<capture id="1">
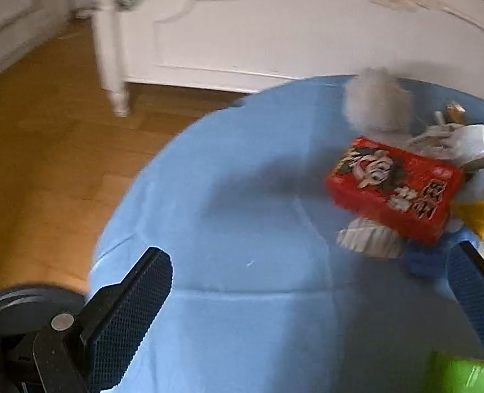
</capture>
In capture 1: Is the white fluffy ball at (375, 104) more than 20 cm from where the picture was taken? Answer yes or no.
yes

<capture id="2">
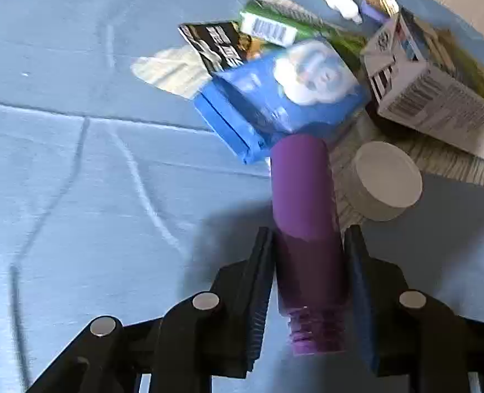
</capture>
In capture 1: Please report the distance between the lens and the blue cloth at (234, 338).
18.1 cm

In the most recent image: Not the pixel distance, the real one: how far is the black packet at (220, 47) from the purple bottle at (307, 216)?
12.5 cm

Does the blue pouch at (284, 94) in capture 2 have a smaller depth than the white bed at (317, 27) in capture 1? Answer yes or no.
yes

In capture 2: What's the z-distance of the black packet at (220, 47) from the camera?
19.0 cm

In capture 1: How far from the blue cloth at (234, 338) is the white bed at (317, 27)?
97.6 cm

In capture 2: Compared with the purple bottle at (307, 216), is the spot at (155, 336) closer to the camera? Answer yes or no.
yes

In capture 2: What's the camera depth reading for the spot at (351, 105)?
15.0 cm

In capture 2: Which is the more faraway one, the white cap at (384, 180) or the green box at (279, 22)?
the green box

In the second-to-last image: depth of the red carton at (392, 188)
20.7 cm

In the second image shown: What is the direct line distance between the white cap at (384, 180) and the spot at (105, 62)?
15.8 cm

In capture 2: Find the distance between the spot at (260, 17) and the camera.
18.0 cm

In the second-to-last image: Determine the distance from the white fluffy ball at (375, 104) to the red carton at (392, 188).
11.0 cm

